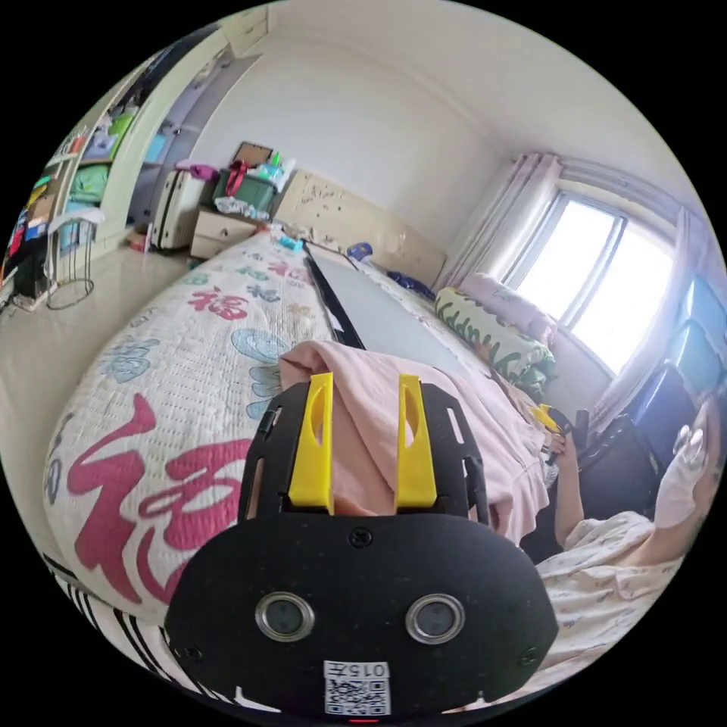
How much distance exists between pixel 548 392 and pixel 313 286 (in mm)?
2421

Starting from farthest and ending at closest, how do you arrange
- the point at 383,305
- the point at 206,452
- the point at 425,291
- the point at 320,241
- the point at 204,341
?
the point at 425,291 → the point at 320,241 → the point at 383,305 → the point at 204,341 → the point at 206,452

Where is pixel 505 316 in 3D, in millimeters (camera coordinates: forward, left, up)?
(1707, -1298, 521)

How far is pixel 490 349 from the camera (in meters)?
1.625

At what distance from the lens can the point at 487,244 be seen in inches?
98.56

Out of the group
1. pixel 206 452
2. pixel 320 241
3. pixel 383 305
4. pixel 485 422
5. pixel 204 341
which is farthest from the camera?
pixel 320 241

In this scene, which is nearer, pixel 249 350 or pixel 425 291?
pixel 249 350

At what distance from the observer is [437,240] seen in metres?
3.134

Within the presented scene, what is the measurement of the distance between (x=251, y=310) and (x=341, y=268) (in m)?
1.273

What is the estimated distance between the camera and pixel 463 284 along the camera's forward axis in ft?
7.410

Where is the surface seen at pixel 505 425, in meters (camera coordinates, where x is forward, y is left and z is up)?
(0.595, -0.452, -0.176)

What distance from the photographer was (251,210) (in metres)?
1.708

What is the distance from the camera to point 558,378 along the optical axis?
5.600 feet

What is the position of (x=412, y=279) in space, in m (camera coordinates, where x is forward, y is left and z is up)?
(3.005, -0.689, 1.390)

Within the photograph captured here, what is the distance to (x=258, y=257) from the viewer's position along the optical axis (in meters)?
0.929

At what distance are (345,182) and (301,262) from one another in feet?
7.031

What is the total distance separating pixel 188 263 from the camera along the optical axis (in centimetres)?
166.7

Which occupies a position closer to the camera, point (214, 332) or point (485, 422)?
point (214, 332)

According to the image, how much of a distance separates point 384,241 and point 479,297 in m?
1.759

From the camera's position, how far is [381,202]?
8.296ft

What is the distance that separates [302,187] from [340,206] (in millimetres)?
589

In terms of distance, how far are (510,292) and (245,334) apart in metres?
2.247

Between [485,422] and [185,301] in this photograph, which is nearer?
[185,301]
